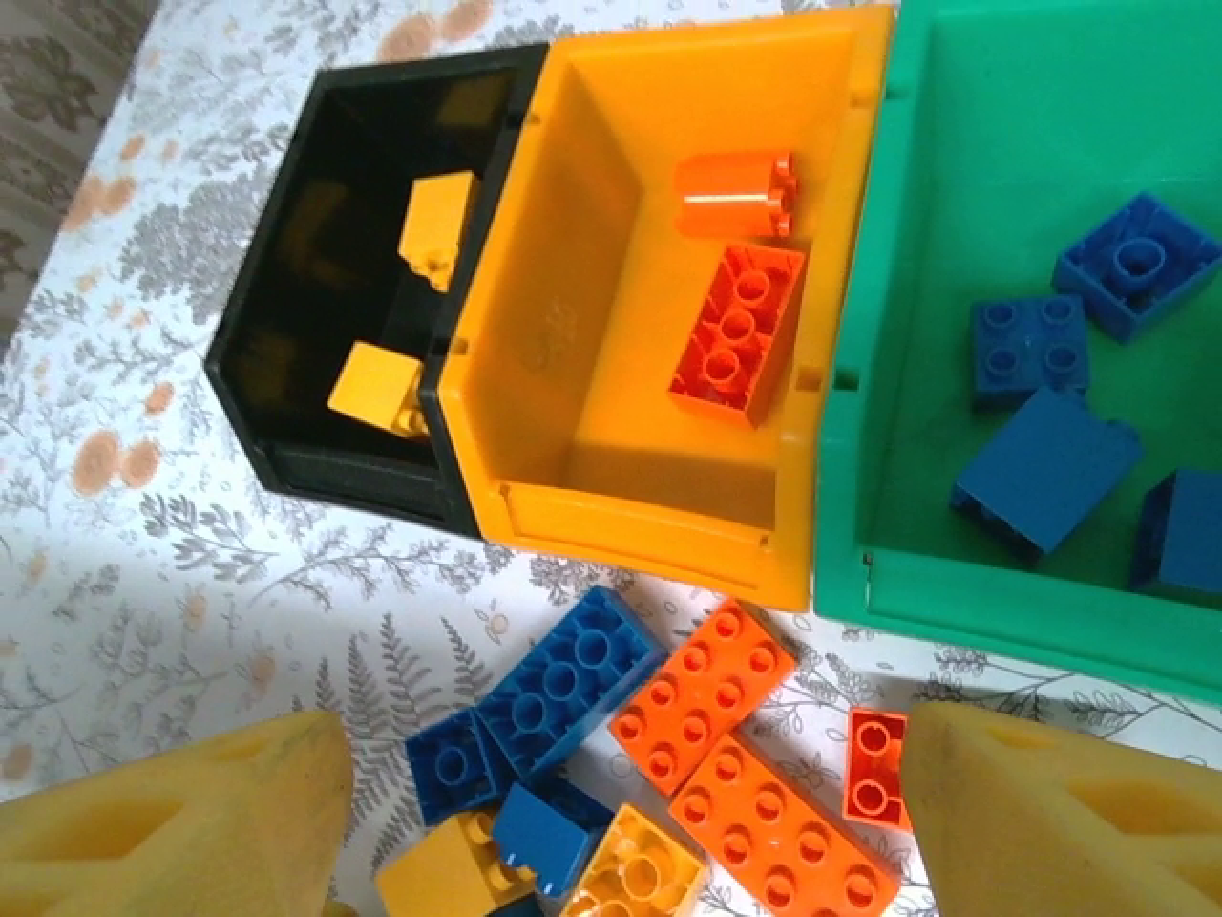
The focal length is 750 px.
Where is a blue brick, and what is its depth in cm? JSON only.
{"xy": [1051, 467], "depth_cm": 20.7}
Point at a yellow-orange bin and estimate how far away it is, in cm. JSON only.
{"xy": [583, 463], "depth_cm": 30.0}
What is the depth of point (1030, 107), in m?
0.232
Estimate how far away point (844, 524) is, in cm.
19.9
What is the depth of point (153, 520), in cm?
39.8
